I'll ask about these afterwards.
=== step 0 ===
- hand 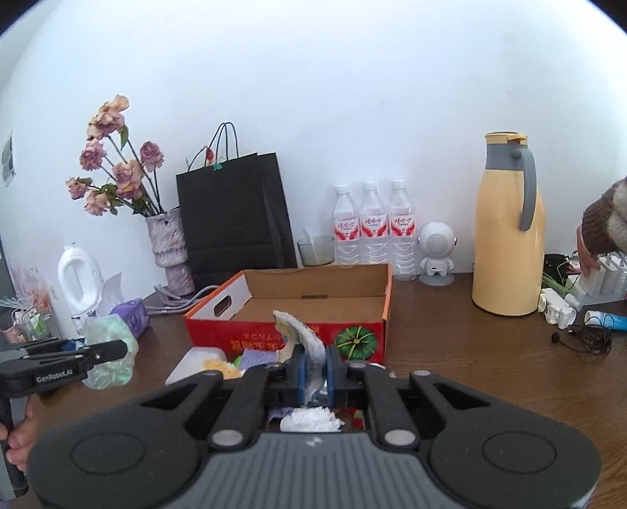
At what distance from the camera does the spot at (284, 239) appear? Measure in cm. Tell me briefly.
Somewhere near 69.5 cm.
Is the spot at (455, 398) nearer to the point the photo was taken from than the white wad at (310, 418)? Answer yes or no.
yes
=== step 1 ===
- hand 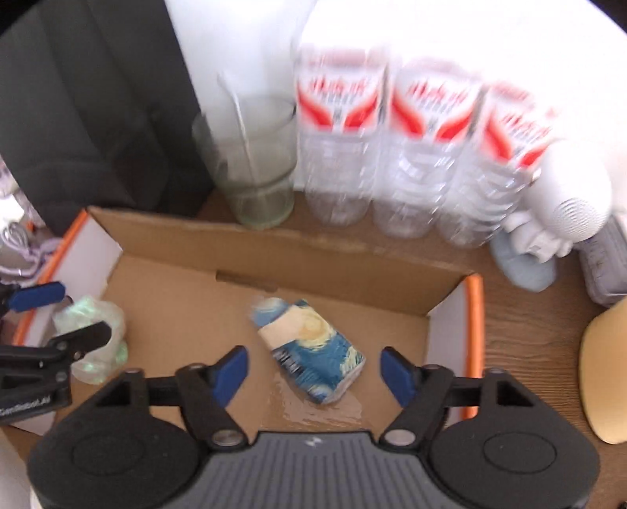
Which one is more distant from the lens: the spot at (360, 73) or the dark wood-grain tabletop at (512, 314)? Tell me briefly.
I think the dark wood-grain tabletop at (512, 314).
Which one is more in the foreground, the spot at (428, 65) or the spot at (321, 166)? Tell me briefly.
The spot at (428, 65) is closest.
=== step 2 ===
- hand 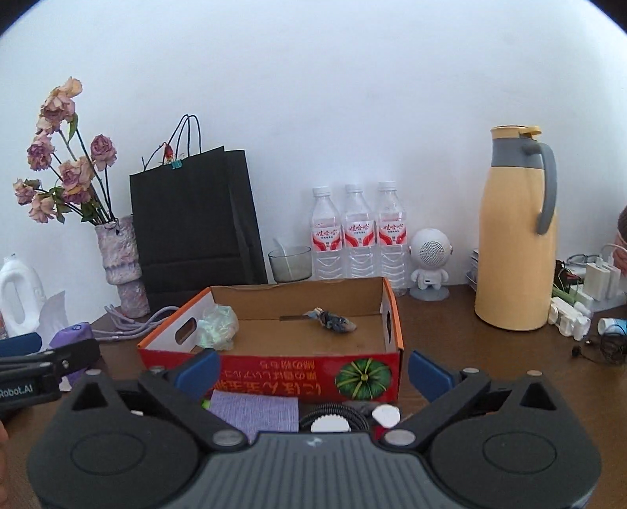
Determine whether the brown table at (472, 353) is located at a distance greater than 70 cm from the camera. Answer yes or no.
no
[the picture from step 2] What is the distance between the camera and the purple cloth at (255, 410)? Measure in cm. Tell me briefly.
That's 25.4 cm.
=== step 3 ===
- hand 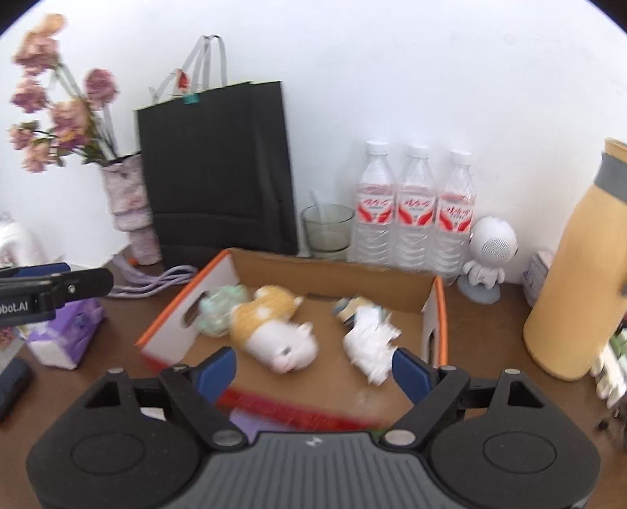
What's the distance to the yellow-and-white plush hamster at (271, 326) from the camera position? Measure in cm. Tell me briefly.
Roughly 33.5 cm.
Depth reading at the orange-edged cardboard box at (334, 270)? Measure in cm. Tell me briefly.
41.4 cm.
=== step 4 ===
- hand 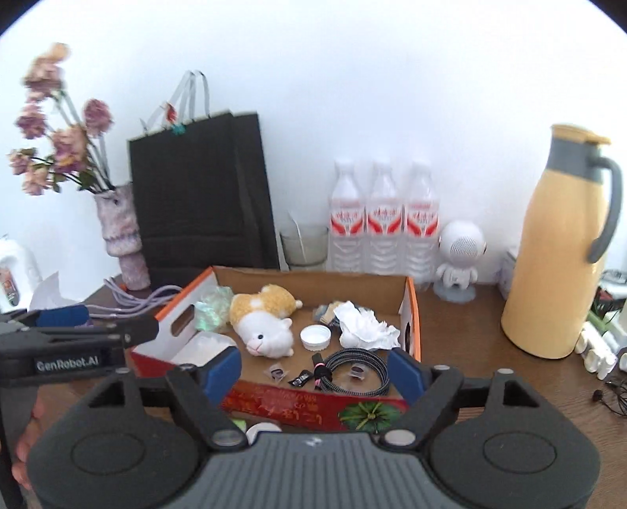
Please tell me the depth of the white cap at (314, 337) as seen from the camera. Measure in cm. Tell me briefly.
Roughly 37.9 cm.
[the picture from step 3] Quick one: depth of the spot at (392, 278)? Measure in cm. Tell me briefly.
39.3 cm from the camera.
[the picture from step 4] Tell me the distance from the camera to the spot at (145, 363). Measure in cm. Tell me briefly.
Roughly 28.3 cm from the viewpoint.
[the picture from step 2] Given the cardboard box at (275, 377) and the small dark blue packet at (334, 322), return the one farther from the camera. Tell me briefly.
The small dark blue packet is farther.
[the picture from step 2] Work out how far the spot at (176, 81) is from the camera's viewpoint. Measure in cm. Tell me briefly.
Around 55.1 cm.
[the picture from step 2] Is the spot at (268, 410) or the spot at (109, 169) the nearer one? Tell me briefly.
It's the spot at (268, 410).
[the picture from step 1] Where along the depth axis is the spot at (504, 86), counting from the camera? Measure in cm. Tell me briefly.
Around 13.9 cm.
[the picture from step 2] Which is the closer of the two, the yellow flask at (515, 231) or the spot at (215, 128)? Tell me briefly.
The yellow flask at (515, 231) is nearer.
